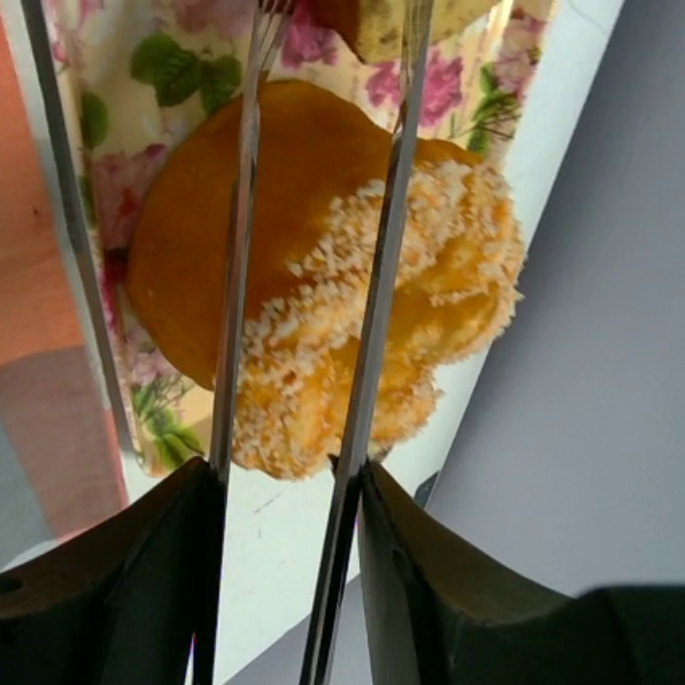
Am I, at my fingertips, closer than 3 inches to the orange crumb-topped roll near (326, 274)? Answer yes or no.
Yes
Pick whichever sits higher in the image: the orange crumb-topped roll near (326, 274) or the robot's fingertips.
The orange crumb-topped roll near (326, 274)
